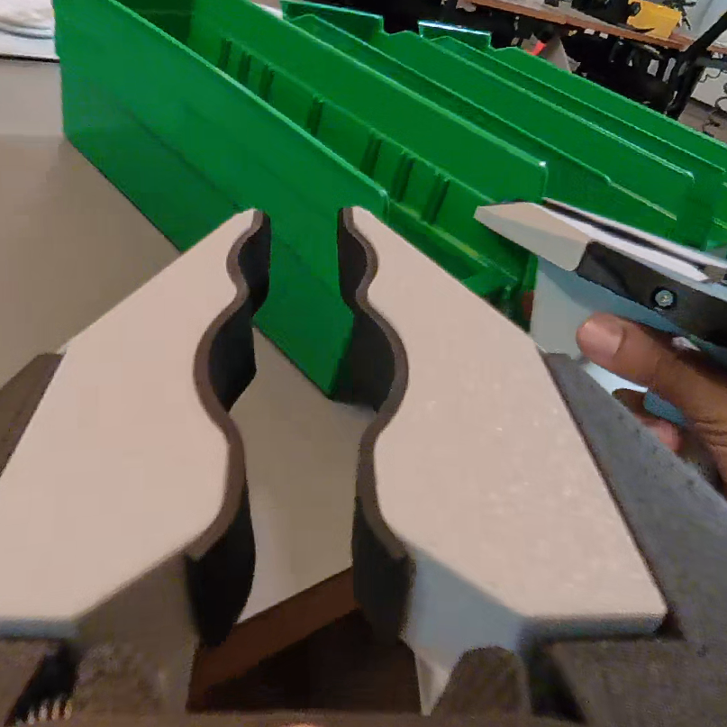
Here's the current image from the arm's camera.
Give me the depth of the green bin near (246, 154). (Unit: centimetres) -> 30 cm
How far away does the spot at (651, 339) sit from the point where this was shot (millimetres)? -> 279 mm
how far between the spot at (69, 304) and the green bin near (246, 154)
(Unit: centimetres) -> 10 cm
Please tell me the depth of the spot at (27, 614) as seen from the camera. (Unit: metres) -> 0.07 m
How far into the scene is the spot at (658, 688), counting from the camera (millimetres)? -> 65 mm
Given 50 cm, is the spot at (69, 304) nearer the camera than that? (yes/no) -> yes
